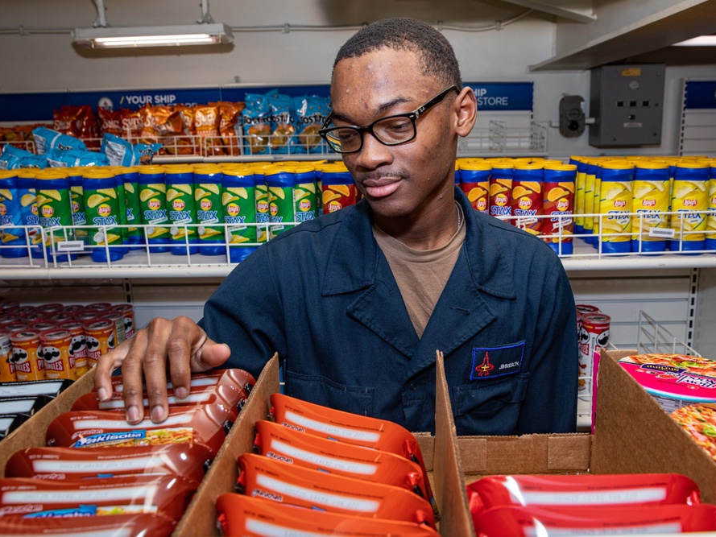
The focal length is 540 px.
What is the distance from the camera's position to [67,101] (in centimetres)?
393

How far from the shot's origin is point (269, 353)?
148 cm

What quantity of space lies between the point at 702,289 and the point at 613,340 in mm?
466

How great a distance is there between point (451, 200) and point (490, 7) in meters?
2.89

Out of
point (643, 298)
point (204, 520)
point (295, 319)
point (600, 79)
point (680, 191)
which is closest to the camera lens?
point (204, 520)

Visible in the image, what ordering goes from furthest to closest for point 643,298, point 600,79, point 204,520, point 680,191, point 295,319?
point 600,79, point 643,298, point 680,191, point 295,319, point 204,520

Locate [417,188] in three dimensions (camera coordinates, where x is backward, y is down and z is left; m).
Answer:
(-1.26, -0.19, -0.14)

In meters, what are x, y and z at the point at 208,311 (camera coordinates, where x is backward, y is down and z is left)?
(-1.42, 0.11, 0.39)

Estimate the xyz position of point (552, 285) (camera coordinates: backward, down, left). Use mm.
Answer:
(-1469, 46, -530)

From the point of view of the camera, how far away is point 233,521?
2.10ft

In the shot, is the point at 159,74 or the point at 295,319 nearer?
the point at 295,319

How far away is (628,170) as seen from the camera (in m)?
1.89

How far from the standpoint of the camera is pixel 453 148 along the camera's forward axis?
54.9 inches

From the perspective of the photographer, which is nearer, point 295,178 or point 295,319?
point 295,319

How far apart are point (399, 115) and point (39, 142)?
2.40 meters

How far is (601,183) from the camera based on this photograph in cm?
191

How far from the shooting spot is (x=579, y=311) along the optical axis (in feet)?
7.43

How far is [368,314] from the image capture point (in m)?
1.40

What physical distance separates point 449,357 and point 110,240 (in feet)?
4.61

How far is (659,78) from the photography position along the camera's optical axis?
3440 millimetres

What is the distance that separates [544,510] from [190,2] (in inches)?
163

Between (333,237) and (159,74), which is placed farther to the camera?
(159,74)

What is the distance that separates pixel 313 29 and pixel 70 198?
7.85 feet
